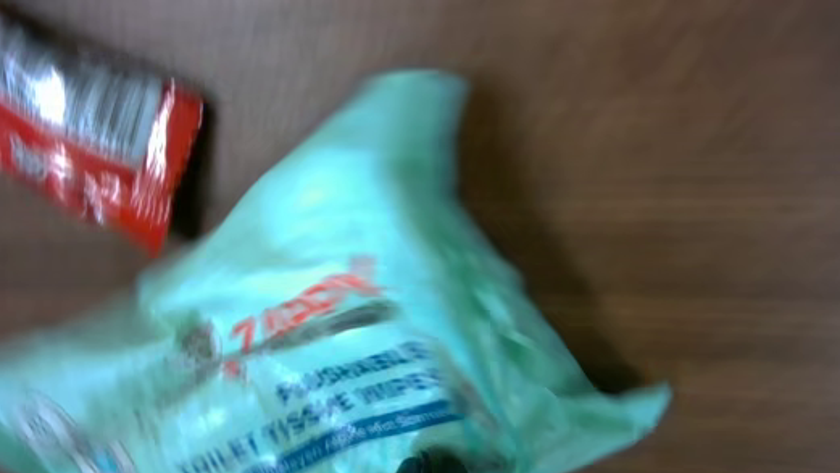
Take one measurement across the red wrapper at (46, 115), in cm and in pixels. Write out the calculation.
Physical size ≈ 2.7 cm
Edges: (23, 176), (73, 48)
Size in pixels = √((73 - 23)² + (176 - 48)²) = 137 px
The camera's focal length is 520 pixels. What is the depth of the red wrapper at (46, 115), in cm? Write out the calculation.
Depth = focal length × physical size / size in pixels = 520 × 2.7 / 137 = 10.2 cm
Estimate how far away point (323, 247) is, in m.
0.086
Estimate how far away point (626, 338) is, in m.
0.098
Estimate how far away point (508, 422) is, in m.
0.093
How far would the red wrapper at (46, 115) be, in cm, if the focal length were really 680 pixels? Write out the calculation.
Depth = focal length × physical size / size in pixels = 680 × 2.7 / 137 = 13.4 cm
